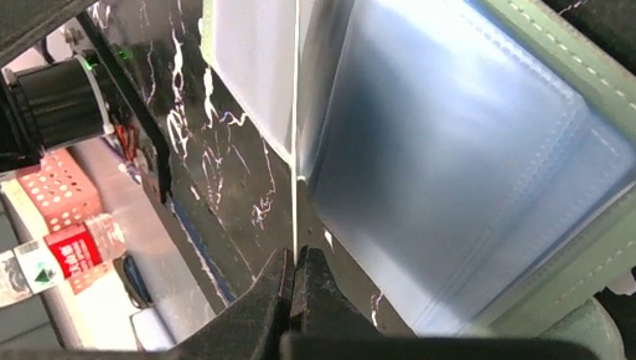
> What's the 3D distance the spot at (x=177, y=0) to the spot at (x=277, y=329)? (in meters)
around 0.199 meters
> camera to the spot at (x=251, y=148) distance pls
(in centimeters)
around 23.4 centimeters
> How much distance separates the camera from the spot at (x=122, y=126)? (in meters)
around 0.415 meters
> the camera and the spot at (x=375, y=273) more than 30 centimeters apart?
nope
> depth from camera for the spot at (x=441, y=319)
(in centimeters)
around 14.1 centimeters
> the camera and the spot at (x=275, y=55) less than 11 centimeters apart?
nope
